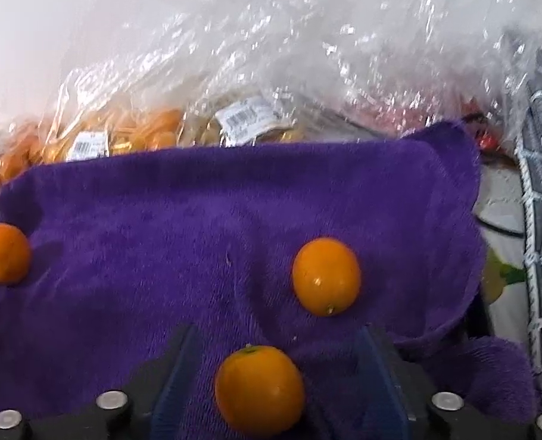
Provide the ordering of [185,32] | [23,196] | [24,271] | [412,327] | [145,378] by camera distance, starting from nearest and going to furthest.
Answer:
[145,378]
[412,327]
[24,271]
[23,196]
[185,32]

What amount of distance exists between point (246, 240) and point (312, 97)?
0.126m

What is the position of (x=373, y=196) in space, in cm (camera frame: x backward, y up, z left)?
(-21.7, 1.5, -6.2)

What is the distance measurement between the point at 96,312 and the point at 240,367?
0.109 meters

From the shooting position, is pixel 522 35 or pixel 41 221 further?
pixel 41 221

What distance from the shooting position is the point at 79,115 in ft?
1.099

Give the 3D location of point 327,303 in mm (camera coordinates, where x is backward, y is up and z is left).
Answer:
(-156, -36, -25)

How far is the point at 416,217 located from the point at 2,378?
0.839 feet

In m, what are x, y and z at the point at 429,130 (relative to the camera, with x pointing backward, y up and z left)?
(-0.222, 0.060, -0.104)

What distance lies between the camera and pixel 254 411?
0.112 meters

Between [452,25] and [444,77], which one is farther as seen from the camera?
[444,77]

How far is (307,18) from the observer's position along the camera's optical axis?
276mm

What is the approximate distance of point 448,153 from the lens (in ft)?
0.701

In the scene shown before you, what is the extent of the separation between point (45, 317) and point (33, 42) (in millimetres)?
365

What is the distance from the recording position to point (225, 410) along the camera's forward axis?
0.118 m

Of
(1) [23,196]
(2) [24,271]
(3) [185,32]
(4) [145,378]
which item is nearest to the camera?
(4) [145,378]

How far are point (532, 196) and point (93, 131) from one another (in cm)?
36.6

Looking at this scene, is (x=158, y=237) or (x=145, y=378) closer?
(x=145, y=378)

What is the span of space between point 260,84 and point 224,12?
0.099 meters

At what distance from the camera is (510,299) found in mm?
161

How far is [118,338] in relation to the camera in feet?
0.561

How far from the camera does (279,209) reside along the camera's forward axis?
232 mm

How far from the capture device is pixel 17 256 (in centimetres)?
20.4
